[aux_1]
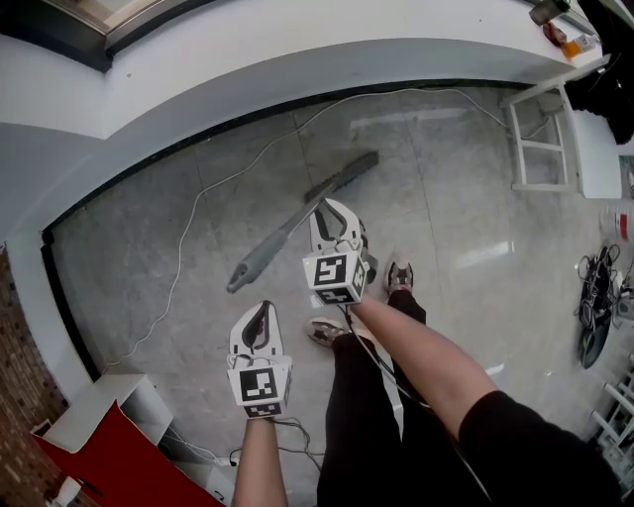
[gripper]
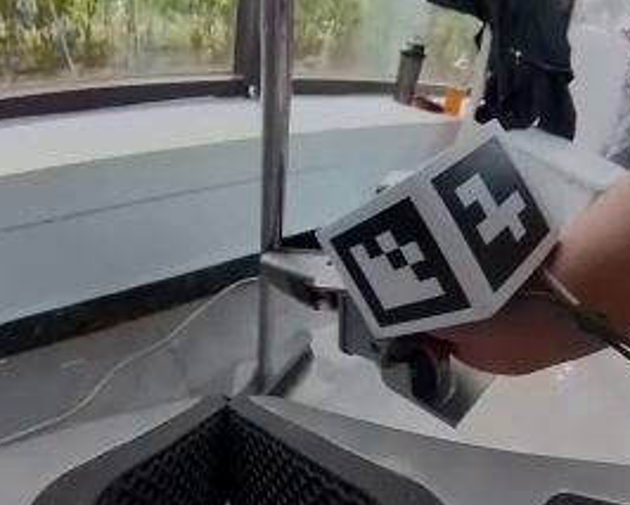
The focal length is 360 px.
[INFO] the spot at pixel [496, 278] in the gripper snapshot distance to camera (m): 0.14
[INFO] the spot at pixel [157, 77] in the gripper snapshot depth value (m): 0.76
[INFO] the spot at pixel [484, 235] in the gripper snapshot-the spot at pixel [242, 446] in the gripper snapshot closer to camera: spot at pixel [242, 446] in the gripper snapshot
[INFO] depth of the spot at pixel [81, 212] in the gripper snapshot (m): 0.49
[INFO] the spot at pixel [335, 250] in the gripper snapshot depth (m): 0.17
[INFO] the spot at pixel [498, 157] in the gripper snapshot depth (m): 0.15
